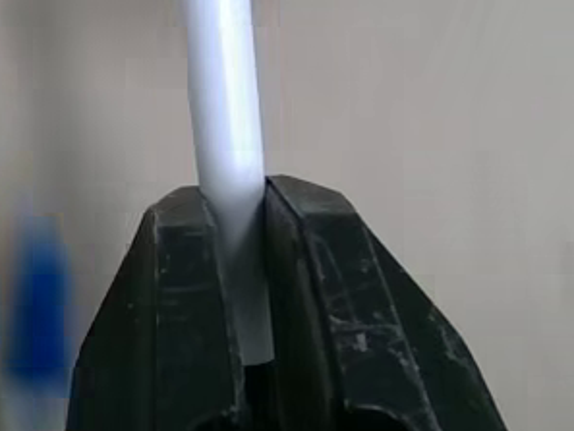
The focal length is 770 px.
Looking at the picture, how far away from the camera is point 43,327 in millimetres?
159

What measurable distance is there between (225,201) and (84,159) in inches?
3.10

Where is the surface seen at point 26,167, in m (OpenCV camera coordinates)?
(-0.058, -0.010, 0.164)

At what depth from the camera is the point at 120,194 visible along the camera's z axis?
0.17 metres

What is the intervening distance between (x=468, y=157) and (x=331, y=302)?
10.6 cm

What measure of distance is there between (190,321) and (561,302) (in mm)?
118

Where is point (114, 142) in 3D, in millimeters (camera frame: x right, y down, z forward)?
(-38, -16, 166)

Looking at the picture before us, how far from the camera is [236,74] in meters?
0.09

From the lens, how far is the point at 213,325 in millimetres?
70

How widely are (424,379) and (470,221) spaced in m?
0.11

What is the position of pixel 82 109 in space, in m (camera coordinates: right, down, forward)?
(-0.046, -0.024, 0.166)

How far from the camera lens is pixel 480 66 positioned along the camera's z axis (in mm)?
173

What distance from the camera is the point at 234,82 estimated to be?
0.09 m

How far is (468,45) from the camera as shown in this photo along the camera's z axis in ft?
0.57

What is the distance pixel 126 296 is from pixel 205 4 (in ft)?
0.12

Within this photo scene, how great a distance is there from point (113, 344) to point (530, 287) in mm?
119

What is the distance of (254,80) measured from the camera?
0.313 ft

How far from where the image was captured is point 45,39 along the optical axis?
0.17 meters
